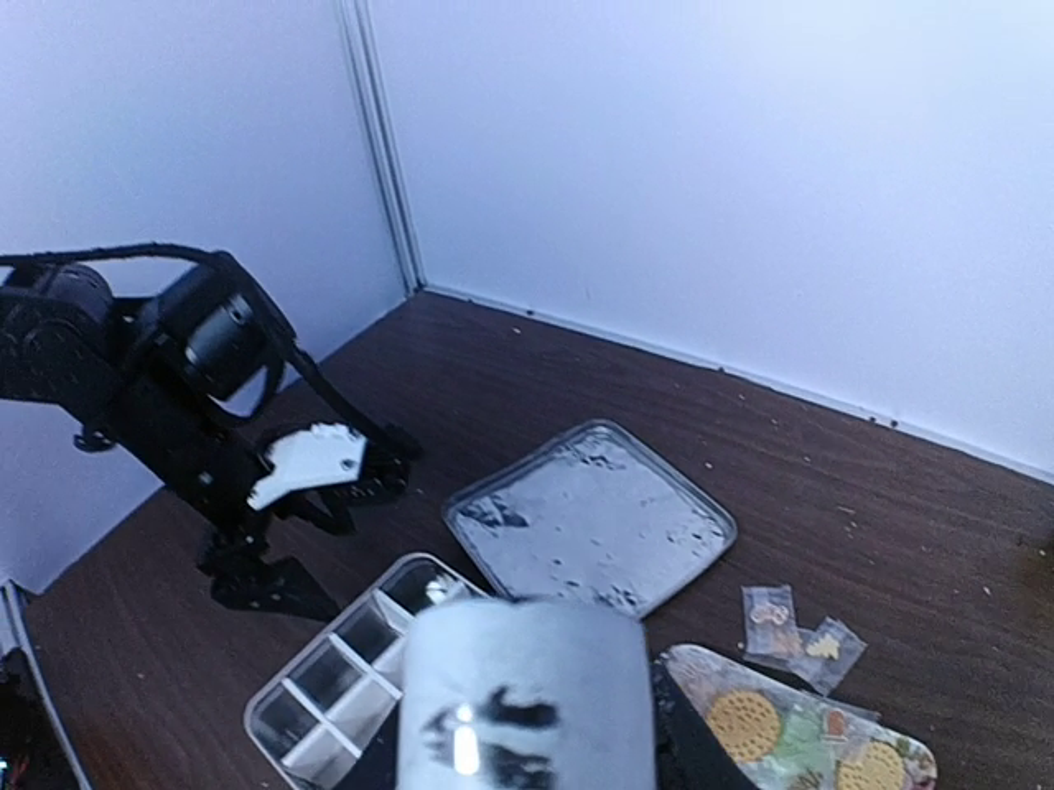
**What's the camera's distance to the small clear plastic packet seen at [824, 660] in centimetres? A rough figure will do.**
33 centimetres.

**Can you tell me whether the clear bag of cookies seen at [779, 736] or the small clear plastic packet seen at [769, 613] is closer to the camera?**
The clear bag of cookies.

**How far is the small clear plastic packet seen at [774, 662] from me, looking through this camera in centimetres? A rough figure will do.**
33 centimetres.

